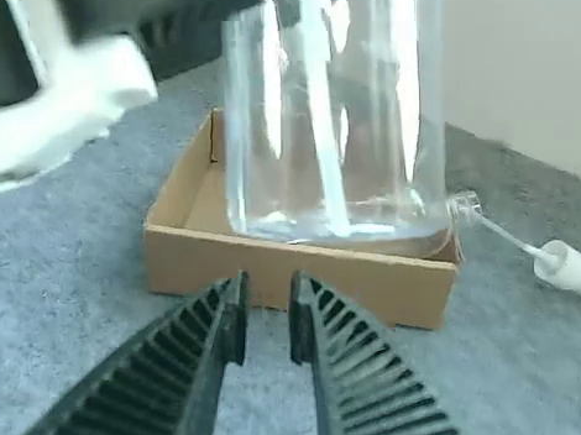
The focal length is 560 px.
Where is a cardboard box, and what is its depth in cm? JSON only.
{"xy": [193, 247], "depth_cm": 26.9}
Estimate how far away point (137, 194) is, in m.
0.366
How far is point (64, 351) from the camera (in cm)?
25.2
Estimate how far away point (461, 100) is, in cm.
49.4
